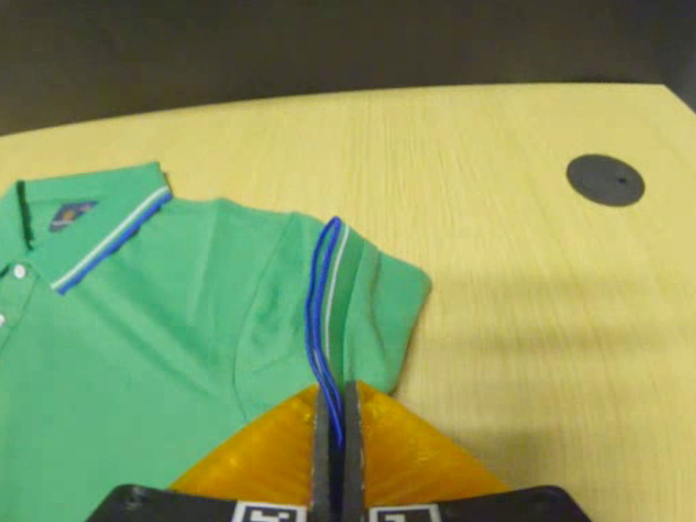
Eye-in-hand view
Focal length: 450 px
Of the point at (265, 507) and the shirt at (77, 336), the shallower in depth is the point at (265, 507).
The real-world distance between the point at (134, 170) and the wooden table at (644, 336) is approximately 352 millimetres.
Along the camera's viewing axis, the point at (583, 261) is 213 millimetres out.
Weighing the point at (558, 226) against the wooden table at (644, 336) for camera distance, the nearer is the wooden table at (644, 336).
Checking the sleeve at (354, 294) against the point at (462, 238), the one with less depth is the sleeve at (354, 294).
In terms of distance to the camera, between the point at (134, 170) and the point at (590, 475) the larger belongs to the point at (134, 170).
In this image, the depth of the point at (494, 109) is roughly 323 millimetres.
